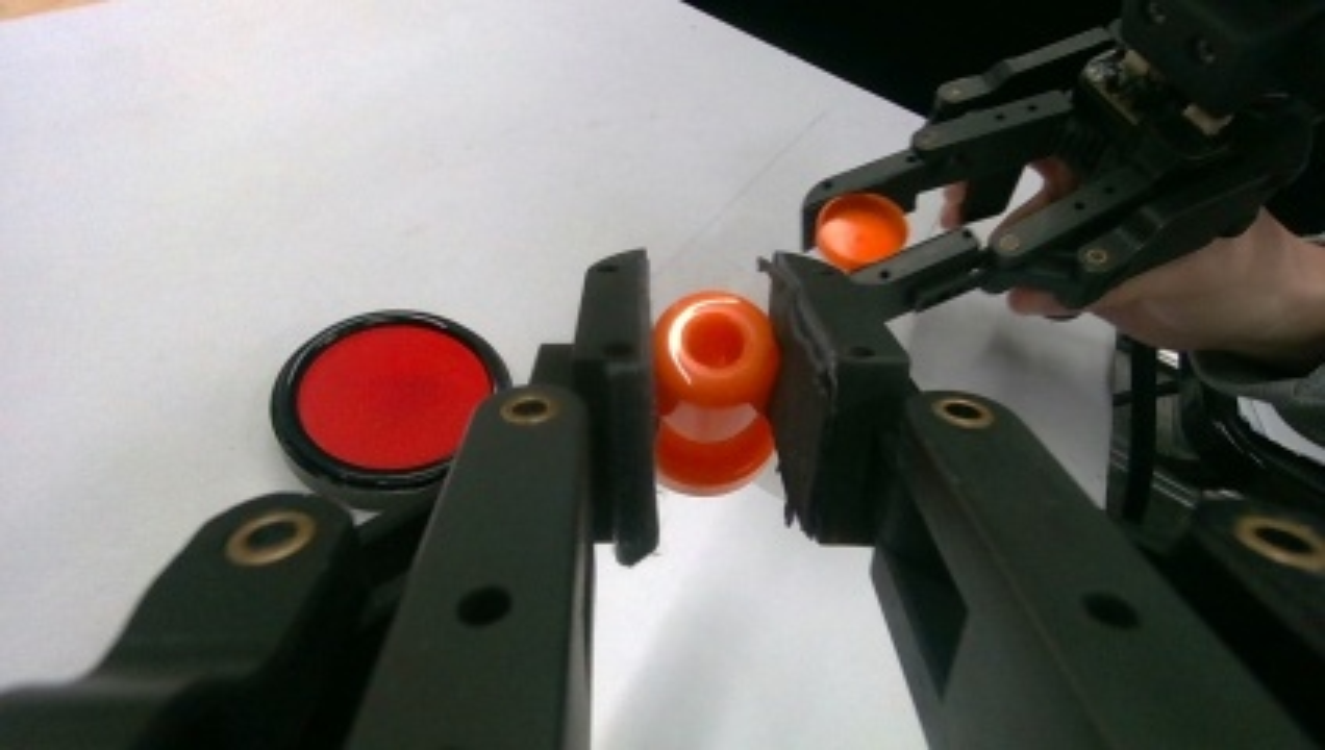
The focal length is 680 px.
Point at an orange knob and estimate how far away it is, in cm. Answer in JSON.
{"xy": [714, 348], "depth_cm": 10.4}
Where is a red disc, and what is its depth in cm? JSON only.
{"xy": [398, 382], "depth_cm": 20.7}
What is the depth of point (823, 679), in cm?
19.2
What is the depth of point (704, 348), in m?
0.104
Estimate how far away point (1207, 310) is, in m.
0.225
